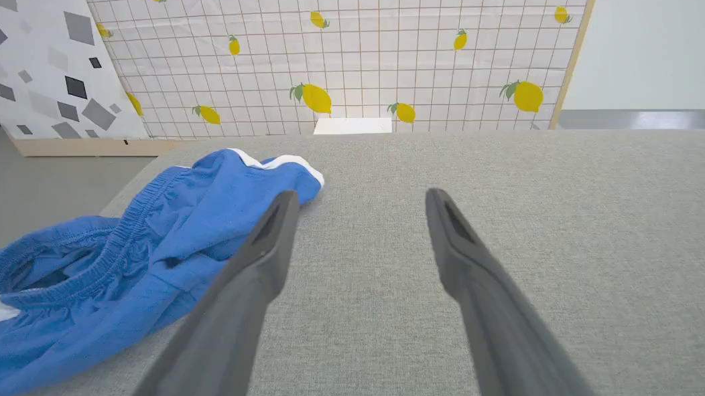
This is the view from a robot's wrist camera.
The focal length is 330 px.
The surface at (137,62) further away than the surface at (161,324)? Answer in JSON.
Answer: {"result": true}
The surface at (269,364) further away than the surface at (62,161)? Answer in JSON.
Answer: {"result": false}
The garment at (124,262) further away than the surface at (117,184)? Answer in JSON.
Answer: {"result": false}
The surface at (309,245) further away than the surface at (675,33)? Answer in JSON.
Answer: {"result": false}
